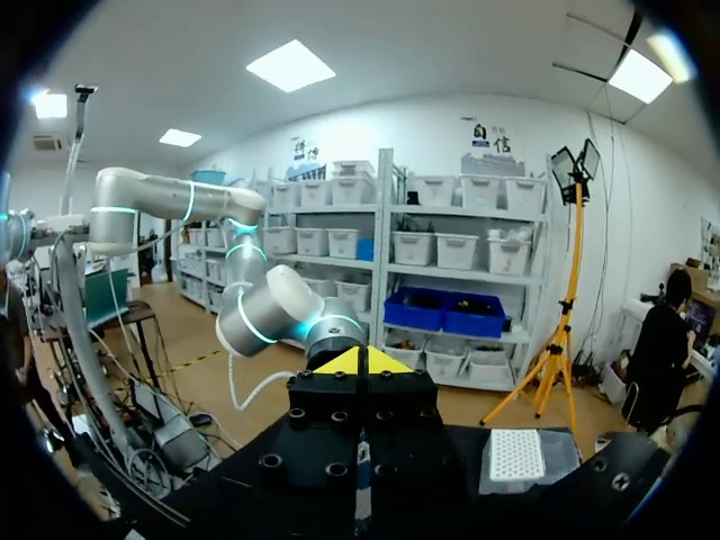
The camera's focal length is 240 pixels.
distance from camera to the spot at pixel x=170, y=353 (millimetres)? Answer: Around 1641 millimetres
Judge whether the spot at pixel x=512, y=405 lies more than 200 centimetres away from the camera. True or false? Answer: False
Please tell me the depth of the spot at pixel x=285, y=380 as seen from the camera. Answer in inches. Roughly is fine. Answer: Around 65 inches
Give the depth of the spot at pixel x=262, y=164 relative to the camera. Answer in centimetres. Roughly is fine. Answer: Around 281 centimetres
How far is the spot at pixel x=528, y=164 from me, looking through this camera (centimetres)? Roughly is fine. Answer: Around 158 centimetres
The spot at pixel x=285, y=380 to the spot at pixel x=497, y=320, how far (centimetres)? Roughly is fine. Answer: Around 163 centimetres
